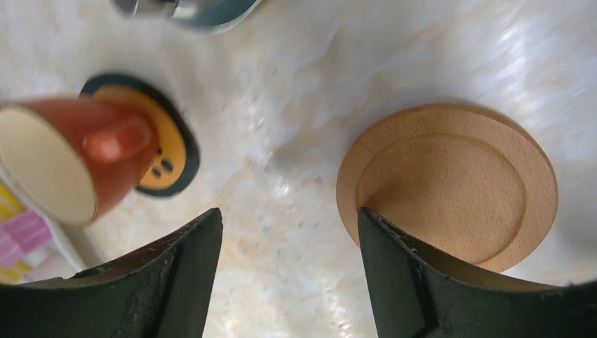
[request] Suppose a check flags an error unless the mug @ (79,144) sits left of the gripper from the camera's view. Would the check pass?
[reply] yes
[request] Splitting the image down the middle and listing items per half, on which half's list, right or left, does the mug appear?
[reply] left
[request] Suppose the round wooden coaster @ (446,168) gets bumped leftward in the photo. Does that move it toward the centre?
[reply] yes
